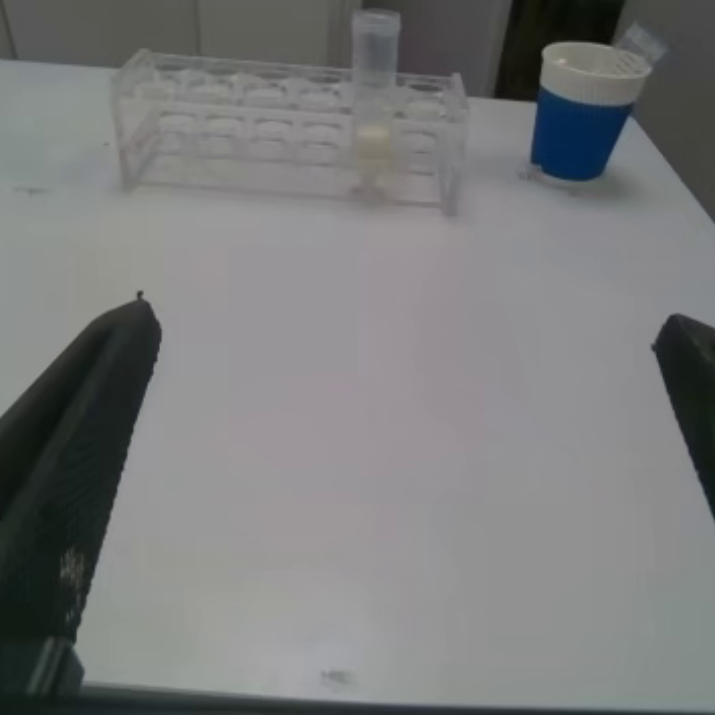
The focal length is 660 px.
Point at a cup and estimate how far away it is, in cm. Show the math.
Location: (592, 71)
Edge pixels: (582, 181), (597, 45)
Apparent size = √((597 - 582)² + (181 - 45)²) = 137 px
Actual size ≈ 10.1 cm
Distance = focal length · actual size / apparent size = 660 · 10.1 / 137 = 48.7 cm
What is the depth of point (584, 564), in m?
0.262
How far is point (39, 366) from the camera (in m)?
0.325
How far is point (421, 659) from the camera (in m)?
0.229
